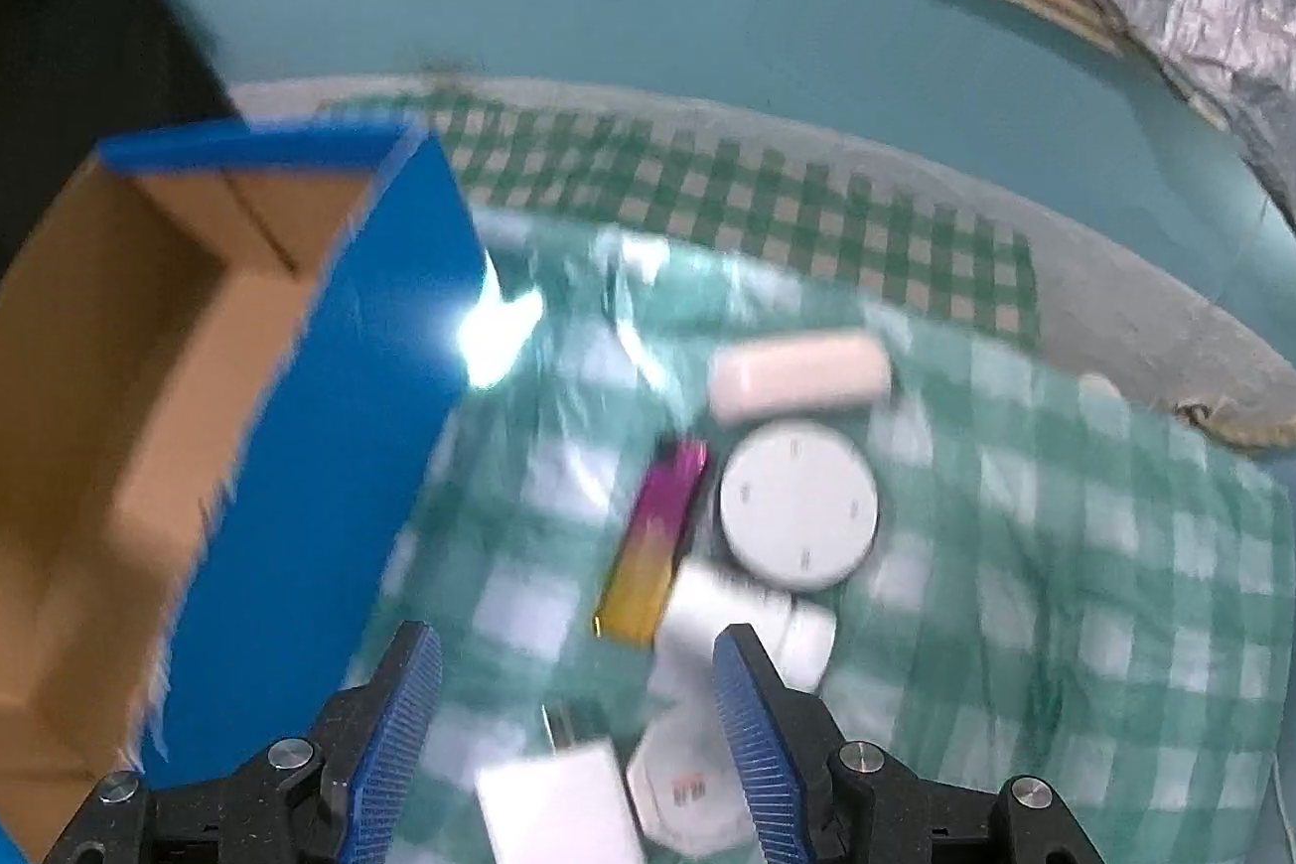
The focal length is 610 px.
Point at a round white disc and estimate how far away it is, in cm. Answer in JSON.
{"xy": [799, 503], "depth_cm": 20.0}
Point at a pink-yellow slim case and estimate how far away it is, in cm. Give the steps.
Position in the image: (653, 551)
Edge pixels: (619, 642), (692, 437)
Size in the image = √((692 − 619)² + (642 − 437)²) = 218 px
Physical size ≈ 8.1 cm
Distance = focal length × physical size ÷ size in the image = 610 × 8.1 ÷ 218 = 22.7 cm
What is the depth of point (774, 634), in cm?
18.7
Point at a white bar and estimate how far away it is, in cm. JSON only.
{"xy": [799, 371], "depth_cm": 20.9}
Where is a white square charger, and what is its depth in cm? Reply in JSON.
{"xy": [561, 820], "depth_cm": 17.7}
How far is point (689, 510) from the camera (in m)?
0.22
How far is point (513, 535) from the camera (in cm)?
23.8
